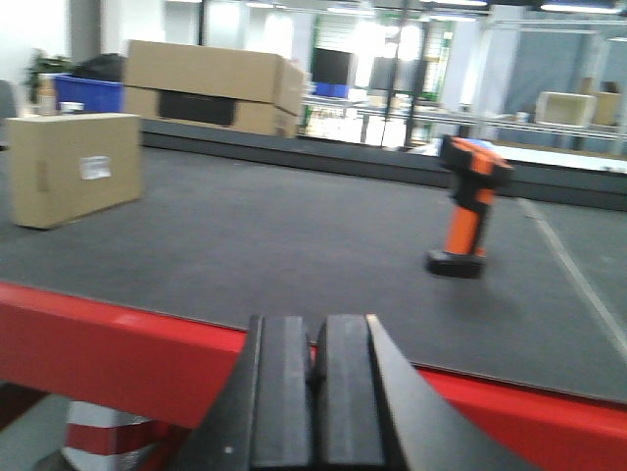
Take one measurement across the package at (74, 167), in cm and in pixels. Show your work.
Real size ≈ 14.7 cm
Opposite edges: (72, 115), (77, 217)
Size in pixels = √((77 − 72)² + (217 − 115)²) = 102 px
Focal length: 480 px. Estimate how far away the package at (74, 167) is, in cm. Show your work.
Distance = focal length × real size ÷ size in pixels = 480 × 14.7 ÷ 102 = 69.2 cm
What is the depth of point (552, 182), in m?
1.563
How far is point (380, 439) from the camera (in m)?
0.075
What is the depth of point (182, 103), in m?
1.910
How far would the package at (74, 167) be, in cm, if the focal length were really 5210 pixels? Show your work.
Distance = focal length × real size ÷ size in pixels = 5210 × 14.7 ÷ 102 = 750.9 cm
